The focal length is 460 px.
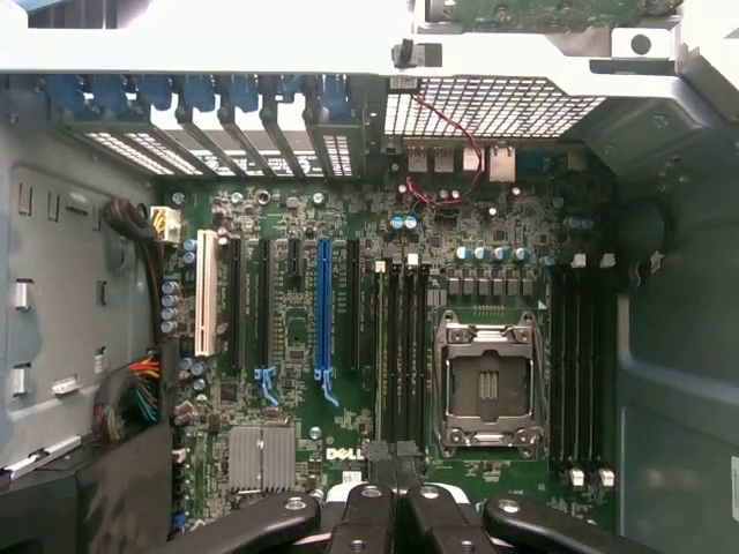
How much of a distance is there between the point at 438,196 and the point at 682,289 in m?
0.158

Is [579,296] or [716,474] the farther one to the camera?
[579,296]

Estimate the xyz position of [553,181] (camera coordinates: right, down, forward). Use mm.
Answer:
(133, -73, 326)

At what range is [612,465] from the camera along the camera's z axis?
1.042 feet

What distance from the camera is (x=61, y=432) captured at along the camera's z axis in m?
0.229

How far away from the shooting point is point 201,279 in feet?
1.019

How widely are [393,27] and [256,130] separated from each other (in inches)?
6.91

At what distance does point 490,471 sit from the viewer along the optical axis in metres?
0.321

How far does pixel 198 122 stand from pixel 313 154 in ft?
0.235

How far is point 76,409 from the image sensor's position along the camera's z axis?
0.793 ft

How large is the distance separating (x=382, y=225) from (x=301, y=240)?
0.192 ft

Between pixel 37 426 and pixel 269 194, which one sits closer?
pixel 37 426

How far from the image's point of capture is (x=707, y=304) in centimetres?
23.9

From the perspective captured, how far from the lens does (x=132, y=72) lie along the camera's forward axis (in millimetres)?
177

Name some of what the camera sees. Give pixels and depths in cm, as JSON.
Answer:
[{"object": "ram", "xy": [381, 346], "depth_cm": 32.1}]

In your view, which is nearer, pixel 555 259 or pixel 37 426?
pixel 37 426

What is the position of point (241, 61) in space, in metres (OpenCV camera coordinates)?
(-0.049, -0.086, 0.175)

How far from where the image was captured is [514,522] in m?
0.093
